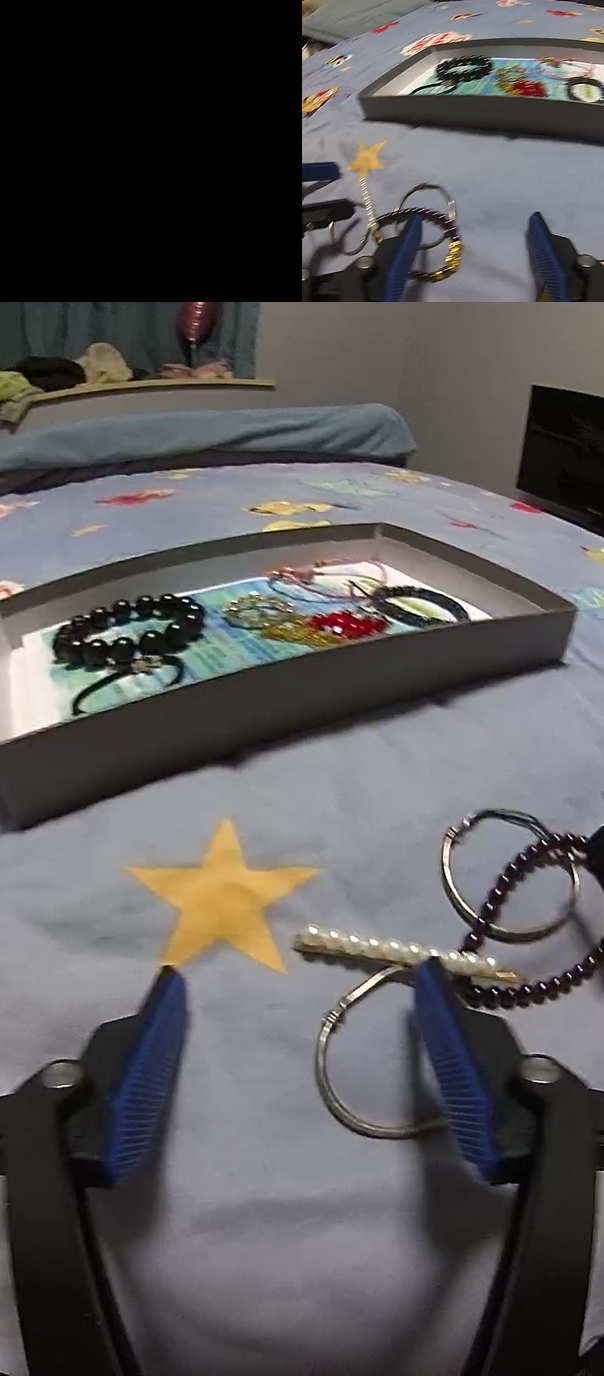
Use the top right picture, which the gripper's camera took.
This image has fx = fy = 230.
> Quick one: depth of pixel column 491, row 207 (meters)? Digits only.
0.139
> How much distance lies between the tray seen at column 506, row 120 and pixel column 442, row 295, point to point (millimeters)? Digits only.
138
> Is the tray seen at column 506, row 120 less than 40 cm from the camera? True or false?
true
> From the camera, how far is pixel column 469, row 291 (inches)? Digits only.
4.3
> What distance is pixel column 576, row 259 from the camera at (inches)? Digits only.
2.8
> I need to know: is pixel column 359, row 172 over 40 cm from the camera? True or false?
false
